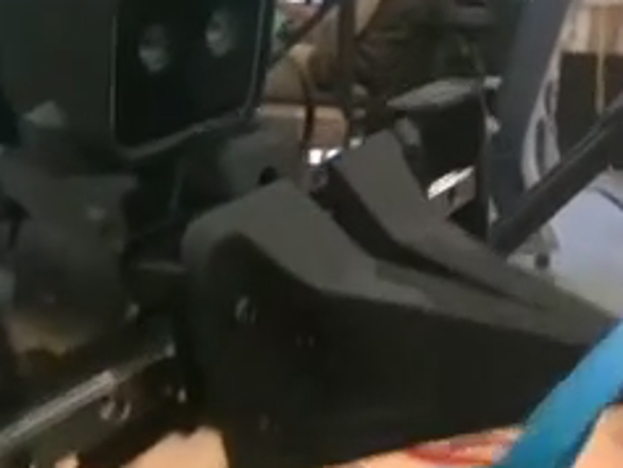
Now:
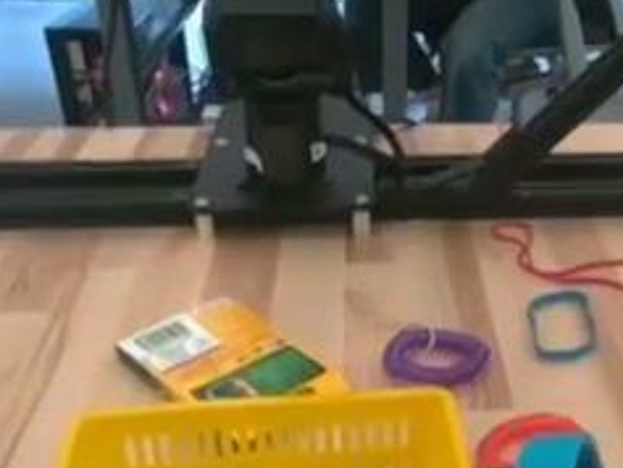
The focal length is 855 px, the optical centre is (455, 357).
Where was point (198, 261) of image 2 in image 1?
hidden
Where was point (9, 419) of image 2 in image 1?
out of view
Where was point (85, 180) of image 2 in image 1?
out of view
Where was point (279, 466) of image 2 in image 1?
out of view
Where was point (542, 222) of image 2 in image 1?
hidden
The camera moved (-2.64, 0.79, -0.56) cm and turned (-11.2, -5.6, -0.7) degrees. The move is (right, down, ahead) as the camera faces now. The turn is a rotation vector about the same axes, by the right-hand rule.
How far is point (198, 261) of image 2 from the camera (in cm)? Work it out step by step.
In image 1: hidden, so can't triangulate
Depth ≈ 55.7 cm
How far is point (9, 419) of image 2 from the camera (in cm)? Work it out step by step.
In image 1: out of view, so can't triangulate
Depth ≈ 42.2 cm
